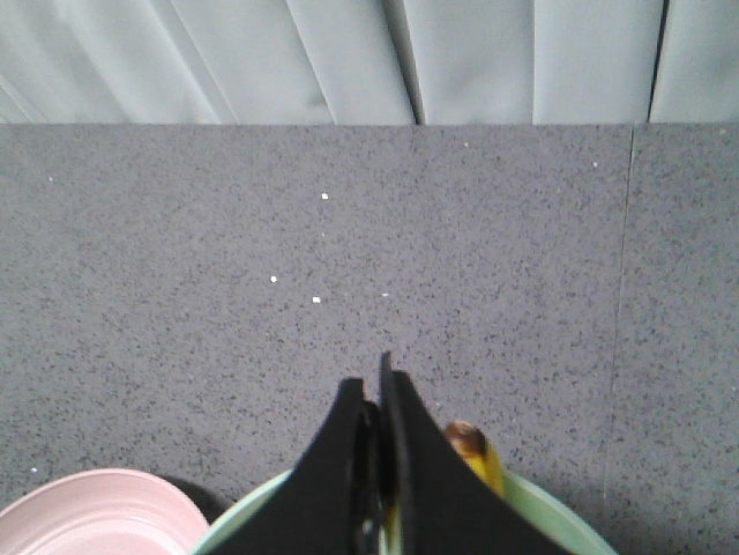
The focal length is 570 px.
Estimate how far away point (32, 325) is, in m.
0.49
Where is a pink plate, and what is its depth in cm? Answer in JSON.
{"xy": [111, 511], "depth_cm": 33.9}
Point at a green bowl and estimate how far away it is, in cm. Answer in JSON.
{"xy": [527, 497], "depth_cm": 21.2}
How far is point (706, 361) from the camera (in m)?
0.33
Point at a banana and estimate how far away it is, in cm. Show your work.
Location: (465, 438)
Opposite edges: (452, 422), (504, 483)
Span in pixels = sqrt((504 - 452)^2 + (483 - 422)^2) = 80 px
True span: about 2.8 cm
Distance = focal length * true span / span in pixels = 570 * 2.8 / 80 = 19.9 cm
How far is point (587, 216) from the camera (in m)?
0.42
